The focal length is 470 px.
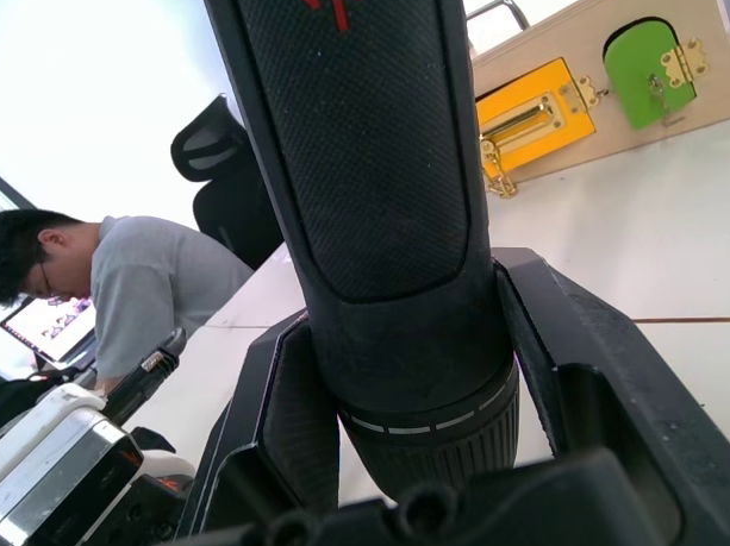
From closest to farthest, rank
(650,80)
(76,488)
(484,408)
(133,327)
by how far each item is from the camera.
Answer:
1. (484,408)
2. (76,488)
3. (650,80)
4. (133,327)

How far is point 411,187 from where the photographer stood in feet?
0.205

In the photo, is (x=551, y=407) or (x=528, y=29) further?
(x=528, y=29)

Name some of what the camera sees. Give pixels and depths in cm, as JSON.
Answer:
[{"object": "person", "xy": [122, 289], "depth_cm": 89.8}]

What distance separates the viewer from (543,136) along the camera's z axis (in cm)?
38.7

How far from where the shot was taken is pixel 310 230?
0.066 meters

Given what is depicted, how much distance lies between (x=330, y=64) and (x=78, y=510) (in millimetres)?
137

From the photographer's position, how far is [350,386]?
78 mm

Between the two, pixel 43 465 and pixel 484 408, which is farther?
pixel 43 465

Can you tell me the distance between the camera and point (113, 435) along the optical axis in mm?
134

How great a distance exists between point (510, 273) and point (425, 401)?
0.081 ft

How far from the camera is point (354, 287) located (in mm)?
69

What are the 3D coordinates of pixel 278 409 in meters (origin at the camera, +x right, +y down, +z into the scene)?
(-0.012, 0.019, 0.066)

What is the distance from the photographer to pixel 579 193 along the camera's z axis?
0.377 meters

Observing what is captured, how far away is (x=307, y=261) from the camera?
69 mm

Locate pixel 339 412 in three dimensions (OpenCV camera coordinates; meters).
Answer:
(-0.004, 0.025, 0.085)

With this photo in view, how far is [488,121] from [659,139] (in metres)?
0.131

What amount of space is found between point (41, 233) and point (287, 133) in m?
1.103
